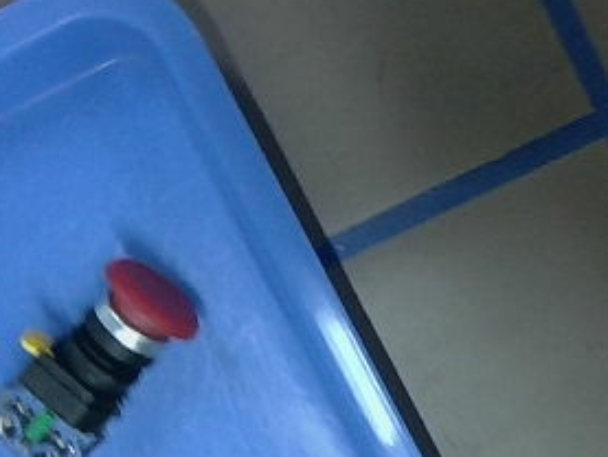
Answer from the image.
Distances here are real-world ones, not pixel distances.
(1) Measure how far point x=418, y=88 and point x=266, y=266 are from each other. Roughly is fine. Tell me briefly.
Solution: 85 millimeters or so.
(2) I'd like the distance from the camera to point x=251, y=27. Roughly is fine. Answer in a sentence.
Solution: The camera is 375 millimeters from point x=251, y=27.
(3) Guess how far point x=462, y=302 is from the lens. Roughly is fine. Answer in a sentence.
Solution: It's 375 millimeters away.
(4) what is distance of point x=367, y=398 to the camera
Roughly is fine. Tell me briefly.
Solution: About 346 millimeters.
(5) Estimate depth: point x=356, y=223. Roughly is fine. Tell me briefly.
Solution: Roughly 376 millimeters from the viewpoint.
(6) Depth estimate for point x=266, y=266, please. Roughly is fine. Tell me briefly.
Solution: 363 millimeters.
